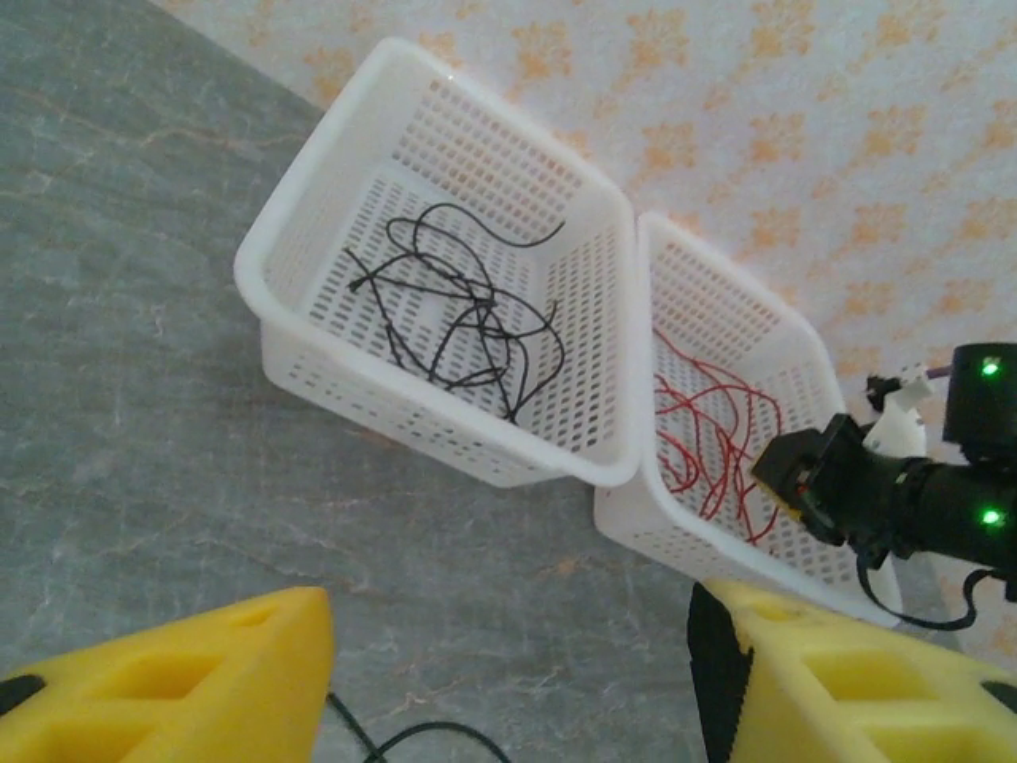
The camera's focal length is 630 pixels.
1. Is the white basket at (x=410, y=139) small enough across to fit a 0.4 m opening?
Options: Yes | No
Yes
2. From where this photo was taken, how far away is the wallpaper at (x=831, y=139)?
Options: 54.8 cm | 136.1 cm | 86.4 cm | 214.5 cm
54.8 cm
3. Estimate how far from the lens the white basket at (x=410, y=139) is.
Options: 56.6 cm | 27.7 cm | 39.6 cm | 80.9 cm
56.6 cm
